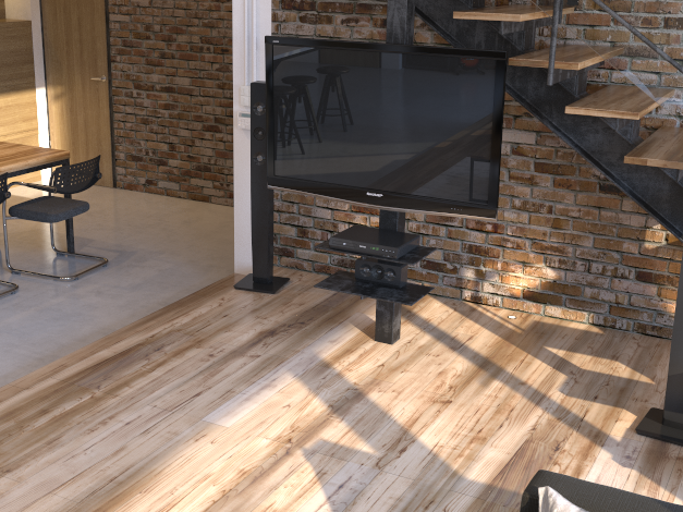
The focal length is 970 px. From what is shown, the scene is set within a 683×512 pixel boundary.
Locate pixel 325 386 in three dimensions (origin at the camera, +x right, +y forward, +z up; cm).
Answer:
(-8, 443, -60)

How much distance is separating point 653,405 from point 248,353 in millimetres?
1902

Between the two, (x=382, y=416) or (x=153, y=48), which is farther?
(x=153, y=48)

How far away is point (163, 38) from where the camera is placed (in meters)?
8.19

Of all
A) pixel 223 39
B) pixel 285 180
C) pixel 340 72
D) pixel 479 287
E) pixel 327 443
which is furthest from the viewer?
pixel 223 39

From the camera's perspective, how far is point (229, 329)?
5.06m

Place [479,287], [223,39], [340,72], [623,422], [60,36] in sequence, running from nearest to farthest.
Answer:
1. [623,422]
2. [340,72]
3. [479,287]
4. [223,39]
5. [60,36]

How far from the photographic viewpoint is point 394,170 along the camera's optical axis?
14.8 feet

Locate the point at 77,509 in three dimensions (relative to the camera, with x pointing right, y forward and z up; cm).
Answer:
(-93, 340, -90)

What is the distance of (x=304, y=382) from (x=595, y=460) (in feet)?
4.40

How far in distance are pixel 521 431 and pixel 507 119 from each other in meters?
1.85

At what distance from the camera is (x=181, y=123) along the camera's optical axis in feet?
27.3

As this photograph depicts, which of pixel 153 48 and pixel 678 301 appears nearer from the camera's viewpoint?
pixel 678 301

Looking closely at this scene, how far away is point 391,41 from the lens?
4.50 meters

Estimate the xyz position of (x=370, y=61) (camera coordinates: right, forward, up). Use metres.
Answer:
(0.13, 4.41, 0.89)

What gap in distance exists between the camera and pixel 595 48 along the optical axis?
12.9ft

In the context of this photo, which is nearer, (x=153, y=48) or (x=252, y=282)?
(x=252, y=282)

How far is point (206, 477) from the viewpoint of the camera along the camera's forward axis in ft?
11.9

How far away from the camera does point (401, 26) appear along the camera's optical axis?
14.6 feet

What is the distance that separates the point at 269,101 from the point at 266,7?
1199 mm

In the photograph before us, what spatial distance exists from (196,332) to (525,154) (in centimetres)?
198

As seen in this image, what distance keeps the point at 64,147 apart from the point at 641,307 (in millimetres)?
5844

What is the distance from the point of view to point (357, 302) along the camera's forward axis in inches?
217
